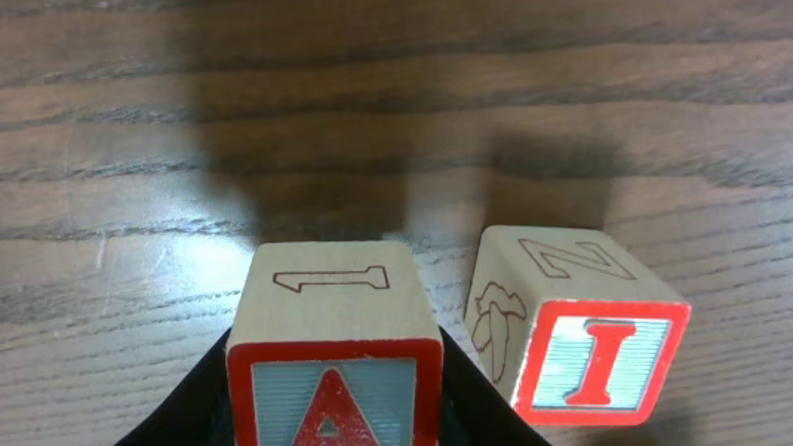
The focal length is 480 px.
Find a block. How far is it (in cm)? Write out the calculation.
Location: (574, 317)
Edge pixels: (465, 322), (684, 332)
Apparent size = √((684 - 465)² + (332 - 322)²) = 219 px
Physical size ≈ 4.3 cm
Depth = focal length · physical size / apparent size = 480 · 4.3 / 219 = 9.4 cm
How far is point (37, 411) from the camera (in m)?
0.126
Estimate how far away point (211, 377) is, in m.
0.071
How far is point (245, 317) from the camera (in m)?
0.074
